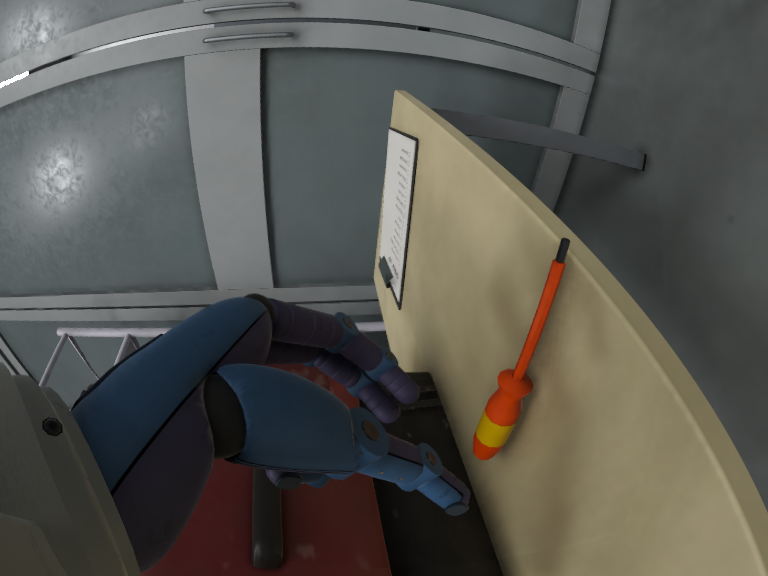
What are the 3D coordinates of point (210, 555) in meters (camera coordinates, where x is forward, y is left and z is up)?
(0.185, 0.126, -0.194)

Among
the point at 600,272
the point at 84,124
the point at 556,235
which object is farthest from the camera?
the point at 84,124

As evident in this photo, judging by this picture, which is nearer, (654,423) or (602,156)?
(654,423)

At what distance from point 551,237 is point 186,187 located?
105.6 cm

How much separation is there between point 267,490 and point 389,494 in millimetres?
154

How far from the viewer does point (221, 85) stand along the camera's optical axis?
30.15 inches

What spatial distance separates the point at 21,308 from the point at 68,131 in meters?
0.98

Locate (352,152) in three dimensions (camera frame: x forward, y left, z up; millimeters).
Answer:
(987, 92, 396)

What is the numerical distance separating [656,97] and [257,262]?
52.89 inches

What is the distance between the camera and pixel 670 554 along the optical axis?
0.10 meters

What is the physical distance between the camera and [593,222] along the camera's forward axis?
40.18 inches

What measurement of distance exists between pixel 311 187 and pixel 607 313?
982mm

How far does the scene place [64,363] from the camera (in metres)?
1.32

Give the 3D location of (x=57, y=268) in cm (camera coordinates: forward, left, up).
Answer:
(99.3, 129.9, 7.8)

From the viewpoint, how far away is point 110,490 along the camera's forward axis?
43 millimetres

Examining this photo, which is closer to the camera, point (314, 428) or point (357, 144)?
point (314, 428)

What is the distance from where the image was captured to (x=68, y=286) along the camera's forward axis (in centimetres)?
105.6

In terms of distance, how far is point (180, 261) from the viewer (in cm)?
111.0

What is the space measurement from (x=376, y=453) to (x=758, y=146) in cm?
93.6

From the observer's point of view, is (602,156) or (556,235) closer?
(556,235)

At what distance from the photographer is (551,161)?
1.08 metres

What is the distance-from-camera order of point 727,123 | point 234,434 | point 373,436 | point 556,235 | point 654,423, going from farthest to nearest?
1. point 727,123
2. point 556,235
3. point 654,423
4. point 373,436
5. point 234,434

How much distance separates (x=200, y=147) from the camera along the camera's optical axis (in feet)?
2.83
